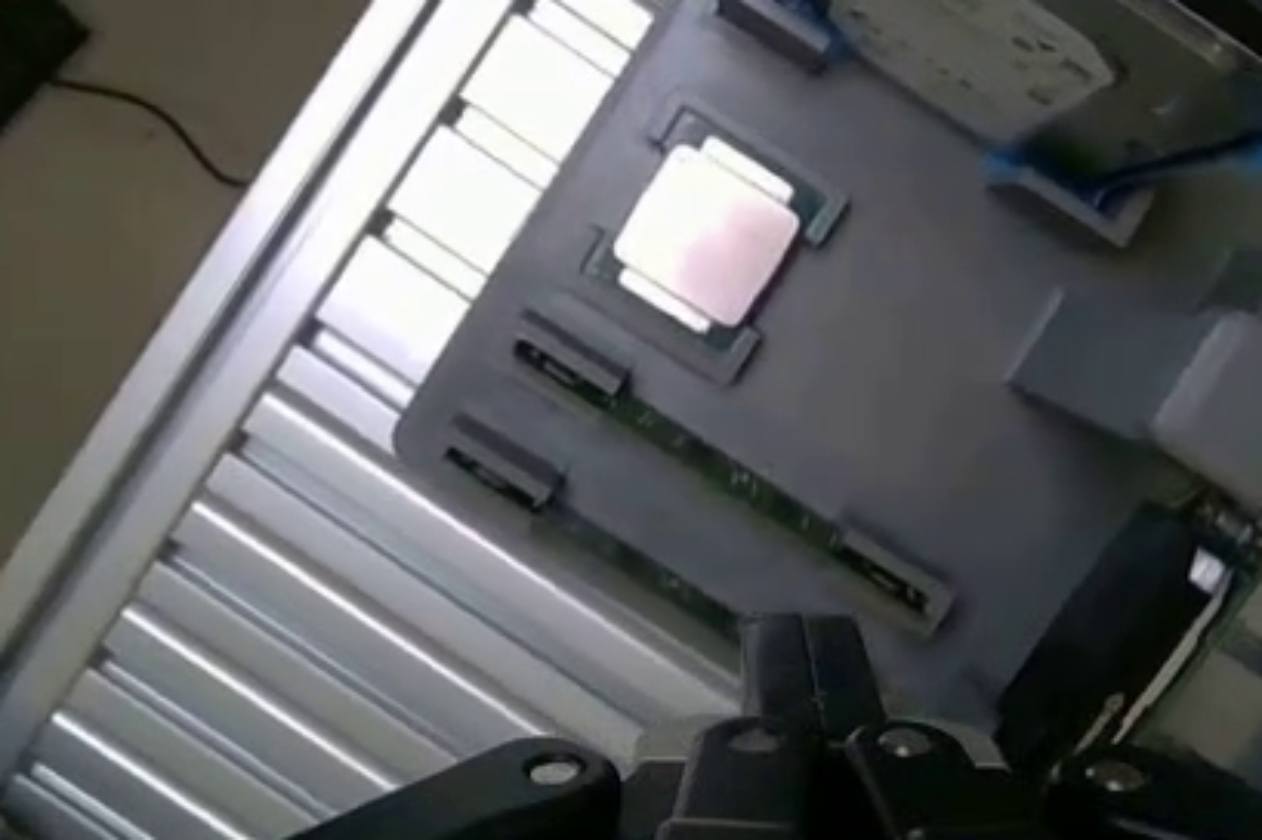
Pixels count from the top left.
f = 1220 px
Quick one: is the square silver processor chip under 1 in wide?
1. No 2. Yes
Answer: 1
